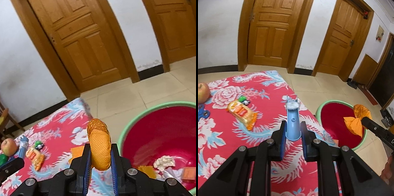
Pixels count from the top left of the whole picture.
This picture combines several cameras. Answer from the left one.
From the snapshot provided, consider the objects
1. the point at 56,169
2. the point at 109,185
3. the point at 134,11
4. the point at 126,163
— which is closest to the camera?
the point at 126,163

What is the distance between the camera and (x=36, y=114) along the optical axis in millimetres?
1864

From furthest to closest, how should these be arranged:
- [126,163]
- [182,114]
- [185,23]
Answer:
[185,23], [182,114], [126,163]

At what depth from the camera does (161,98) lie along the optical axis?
1119 mm

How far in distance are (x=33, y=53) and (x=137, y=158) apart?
62.39 inches

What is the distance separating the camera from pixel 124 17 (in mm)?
1173

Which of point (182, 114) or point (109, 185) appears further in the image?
point (182, 114)

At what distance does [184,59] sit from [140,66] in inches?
32.42

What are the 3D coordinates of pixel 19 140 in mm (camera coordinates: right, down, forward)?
(-349, 175, 466)

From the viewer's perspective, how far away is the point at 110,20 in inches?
47.25

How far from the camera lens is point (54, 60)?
5.164 ft

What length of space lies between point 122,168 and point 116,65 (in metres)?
1.704

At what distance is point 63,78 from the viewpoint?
165.5 cm

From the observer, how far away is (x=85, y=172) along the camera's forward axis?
72mm

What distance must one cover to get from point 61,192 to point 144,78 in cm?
163.2

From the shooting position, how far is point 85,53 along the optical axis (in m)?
1.654

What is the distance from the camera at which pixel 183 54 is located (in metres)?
1.519

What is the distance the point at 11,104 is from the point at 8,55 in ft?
2.676

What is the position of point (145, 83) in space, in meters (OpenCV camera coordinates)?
(0.560, -0.178, 1.450)

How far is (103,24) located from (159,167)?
1.571 m

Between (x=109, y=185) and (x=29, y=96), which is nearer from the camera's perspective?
(x=109, y=185)

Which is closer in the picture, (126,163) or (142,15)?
(126,163)

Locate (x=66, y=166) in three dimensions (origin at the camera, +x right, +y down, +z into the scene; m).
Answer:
(-0.071, 0.150, 0.250)
